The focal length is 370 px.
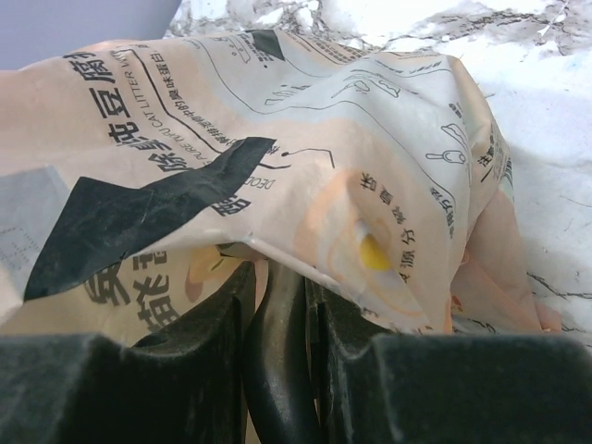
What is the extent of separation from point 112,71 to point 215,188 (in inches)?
2.62

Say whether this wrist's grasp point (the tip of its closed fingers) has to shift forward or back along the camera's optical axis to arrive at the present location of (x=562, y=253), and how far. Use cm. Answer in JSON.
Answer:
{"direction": "forward", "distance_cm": 3.4}

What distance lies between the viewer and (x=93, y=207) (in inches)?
4.10

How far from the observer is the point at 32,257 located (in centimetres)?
9.5

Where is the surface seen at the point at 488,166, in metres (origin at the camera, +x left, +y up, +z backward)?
(-0.078, 0.023, -0.147)

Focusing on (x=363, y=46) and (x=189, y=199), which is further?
(x=363, y=46)

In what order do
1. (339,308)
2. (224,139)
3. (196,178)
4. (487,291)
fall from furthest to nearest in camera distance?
1. (487,291)
2. (224,139)
3. (196,178)
4. (339,308)

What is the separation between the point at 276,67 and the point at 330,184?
0.307ft

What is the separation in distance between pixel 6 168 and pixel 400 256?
0.118 meters

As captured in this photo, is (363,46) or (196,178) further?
(363,46)

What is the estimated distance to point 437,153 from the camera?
122mm

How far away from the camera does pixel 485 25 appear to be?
23.6cm

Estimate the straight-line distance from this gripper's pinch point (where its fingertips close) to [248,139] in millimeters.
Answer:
53

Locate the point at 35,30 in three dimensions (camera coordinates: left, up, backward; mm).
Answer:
(365, 270, -501)

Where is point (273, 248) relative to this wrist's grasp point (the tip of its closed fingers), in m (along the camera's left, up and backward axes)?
(-0.001, 0.012, 0.057)

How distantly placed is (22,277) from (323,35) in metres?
0.318

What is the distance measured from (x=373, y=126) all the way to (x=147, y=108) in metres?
0.083

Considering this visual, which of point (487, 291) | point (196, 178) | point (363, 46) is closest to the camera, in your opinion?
point (196, 178)

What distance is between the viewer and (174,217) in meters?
0.100

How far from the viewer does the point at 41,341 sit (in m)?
0.034

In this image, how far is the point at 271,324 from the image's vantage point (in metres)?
0.087

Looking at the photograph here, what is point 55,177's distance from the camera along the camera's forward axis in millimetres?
109

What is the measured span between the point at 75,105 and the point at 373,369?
0.434 feet

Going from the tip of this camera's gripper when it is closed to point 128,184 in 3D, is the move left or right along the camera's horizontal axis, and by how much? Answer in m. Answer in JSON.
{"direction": "left", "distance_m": 0.045}

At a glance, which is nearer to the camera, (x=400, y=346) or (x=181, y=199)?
(x=400, y=346)

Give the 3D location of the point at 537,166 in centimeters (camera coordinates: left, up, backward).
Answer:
(-13.3, 3.2, -19.9)

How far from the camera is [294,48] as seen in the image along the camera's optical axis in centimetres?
18.3
